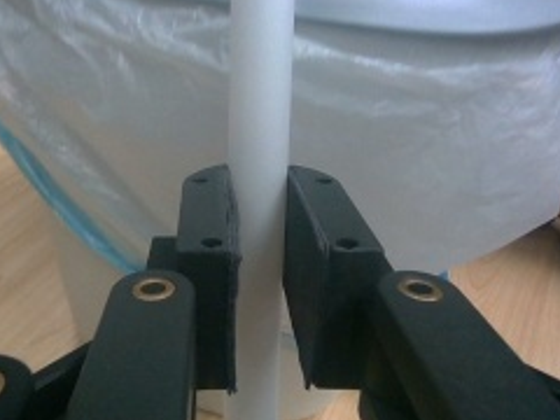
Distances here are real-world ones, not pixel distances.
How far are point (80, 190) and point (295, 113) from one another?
9.3 cm

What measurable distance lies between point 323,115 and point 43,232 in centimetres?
30.9

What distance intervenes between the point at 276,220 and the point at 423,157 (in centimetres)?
5.4

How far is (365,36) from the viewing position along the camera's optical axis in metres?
0.119

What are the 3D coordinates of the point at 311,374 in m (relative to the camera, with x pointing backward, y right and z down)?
(-0.085, 0.005, 0.027)

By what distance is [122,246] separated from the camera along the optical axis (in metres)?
0.181

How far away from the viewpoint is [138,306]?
0.222 feet

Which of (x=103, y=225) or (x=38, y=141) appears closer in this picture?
(x=38, y=141)

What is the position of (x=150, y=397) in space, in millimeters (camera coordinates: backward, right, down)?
(-53, -14, 20)

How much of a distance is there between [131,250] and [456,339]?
0.445ft

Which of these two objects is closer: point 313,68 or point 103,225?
point 313,68

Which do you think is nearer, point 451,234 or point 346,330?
point 346,330

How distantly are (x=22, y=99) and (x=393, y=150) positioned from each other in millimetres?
111

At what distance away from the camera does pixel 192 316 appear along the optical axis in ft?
0.221

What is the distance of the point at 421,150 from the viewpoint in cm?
13.6

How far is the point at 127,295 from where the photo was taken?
0.070 m

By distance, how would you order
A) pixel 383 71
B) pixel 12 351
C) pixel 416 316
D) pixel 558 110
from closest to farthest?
pixel 416 316, pixel 383 71, pixel 558 110, pixel 12 351

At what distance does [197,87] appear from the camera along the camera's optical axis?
12.0cm

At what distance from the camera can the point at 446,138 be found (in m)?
0.136

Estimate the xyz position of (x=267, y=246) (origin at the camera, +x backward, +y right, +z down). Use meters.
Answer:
(-0.102, -0.003, 0.007)

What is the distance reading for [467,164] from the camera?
5.61 inches

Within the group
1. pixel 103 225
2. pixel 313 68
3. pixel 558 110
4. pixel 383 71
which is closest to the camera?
pixel 313 68
